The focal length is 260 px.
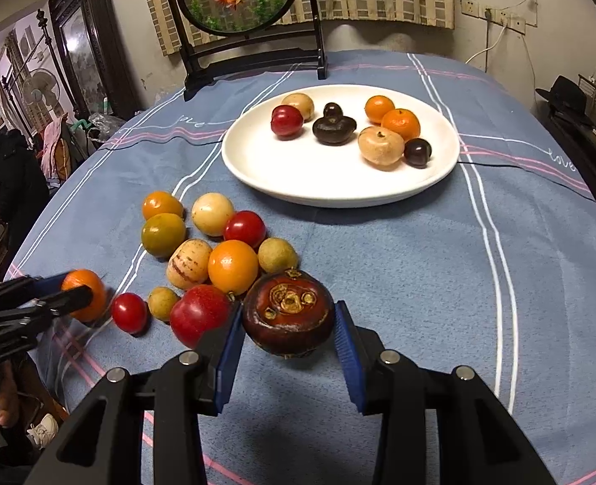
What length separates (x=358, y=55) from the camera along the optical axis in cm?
54.2

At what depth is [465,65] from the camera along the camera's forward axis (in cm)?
45.5

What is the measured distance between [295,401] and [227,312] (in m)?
0.066

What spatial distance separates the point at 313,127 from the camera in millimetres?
271

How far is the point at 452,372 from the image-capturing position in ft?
0.217

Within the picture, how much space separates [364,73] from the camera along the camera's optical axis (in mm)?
442

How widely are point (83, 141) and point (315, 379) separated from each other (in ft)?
7.656

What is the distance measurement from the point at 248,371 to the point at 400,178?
204 mm

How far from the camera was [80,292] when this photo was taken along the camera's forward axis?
0.476 ft

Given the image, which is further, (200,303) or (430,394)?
(200,303)

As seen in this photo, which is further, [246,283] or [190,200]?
[190,200]

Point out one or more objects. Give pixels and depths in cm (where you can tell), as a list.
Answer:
- round white ceramic plate (294, 177): 24.6 cm
- black-framed round painted screen (239, 0)

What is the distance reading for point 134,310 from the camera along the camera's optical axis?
15.7cm

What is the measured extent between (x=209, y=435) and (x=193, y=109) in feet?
1.768

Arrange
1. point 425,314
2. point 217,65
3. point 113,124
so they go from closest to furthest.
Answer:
1. point 425,314
2. point 217,65
3. point 113,124

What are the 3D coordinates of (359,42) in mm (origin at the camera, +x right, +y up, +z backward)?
(284, 899, -887)

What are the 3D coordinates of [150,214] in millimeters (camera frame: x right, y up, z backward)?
(-140, 27, -216)

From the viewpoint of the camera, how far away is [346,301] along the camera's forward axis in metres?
0.163
